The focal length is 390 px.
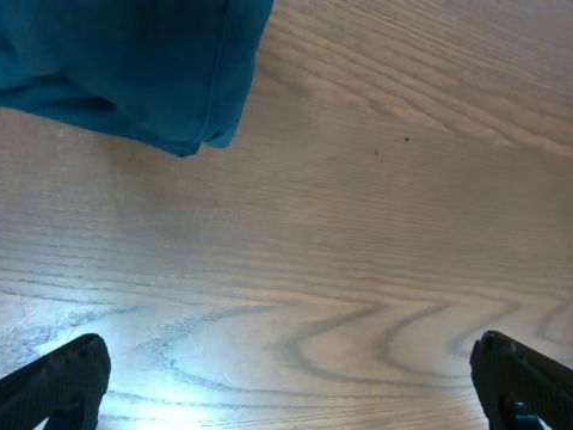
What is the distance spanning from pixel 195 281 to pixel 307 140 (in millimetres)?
151

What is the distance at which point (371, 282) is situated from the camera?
370 mm

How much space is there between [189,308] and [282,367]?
0.326 ft

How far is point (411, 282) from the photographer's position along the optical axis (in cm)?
38.8

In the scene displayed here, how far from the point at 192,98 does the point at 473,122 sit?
0.317m

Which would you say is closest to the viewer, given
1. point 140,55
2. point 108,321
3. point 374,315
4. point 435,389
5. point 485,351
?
point 485,351

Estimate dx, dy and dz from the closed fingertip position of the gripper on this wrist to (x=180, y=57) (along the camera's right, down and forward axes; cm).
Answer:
(-5.9, -12.1, 12.1)

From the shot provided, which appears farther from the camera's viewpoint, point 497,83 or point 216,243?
point 497,83

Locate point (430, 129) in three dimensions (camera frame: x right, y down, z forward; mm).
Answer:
(146, -86, 390)

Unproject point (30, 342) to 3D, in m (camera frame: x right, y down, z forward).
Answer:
(-0.176, 0.087, 0.267)

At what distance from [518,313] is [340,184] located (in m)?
0.283

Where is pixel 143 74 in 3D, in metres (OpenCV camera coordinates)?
(-0.076, -0.075, 0.207)

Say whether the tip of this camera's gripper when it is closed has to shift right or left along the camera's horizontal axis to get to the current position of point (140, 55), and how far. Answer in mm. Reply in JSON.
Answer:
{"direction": "left", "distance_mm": 77}

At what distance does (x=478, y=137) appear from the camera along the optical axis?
1.363ft

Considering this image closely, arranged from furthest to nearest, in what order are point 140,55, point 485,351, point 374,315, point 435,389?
point 435,389 → point 374,315 → point 140,55 → point 485,351

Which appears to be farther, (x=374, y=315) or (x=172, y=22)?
(x=374, y=315)

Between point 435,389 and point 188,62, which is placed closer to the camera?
point 188,62

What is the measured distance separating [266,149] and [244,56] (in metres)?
0.094

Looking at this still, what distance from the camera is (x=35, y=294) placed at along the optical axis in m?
0.266

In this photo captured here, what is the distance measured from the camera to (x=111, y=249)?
0.284m

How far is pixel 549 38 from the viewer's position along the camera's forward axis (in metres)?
0.453

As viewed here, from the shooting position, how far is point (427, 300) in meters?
0.397

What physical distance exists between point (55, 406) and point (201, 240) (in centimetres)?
23.4

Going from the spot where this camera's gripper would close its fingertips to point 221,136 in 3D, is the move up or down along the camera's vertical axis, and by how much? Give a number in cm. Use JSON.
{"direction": "up", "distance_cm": 8.4}

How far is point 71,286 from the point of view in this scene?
0.901ft

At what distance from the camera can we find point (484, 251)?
42.5 centimetres

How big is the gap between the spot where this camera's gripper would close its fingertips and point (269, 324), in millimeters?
245
